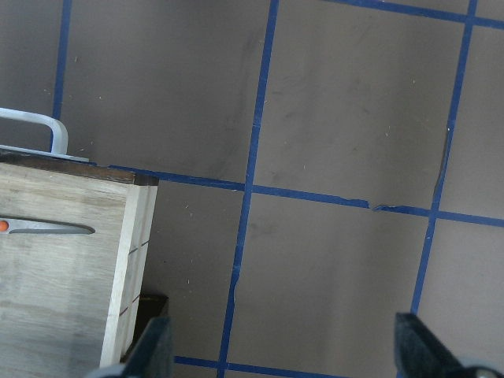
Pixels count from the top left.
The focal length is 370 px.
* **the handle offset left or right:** left by 0.174 m
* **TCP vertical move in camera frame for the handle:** up
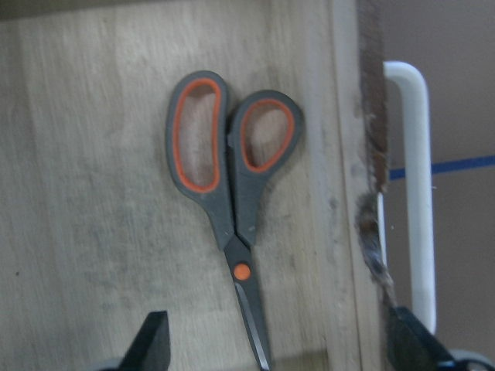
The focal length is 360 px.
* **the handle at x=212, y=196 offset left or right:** left by 0.034 m
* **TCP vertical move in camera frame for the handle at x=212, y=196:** up
